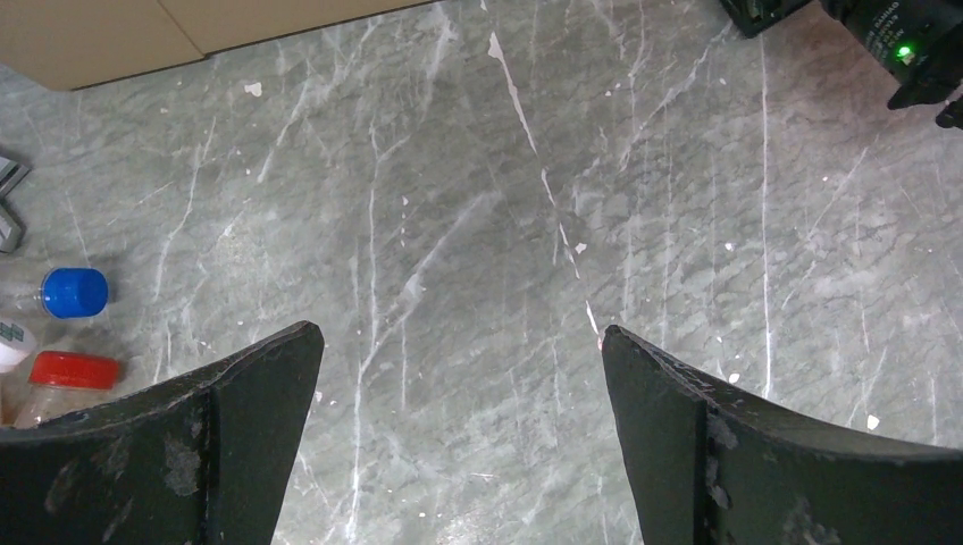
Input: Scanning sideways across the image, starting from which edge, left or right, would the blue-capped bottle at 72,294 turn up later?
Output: Right.
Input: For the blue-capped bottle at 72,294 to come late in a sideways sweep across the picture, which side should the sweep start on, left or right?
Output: Right.
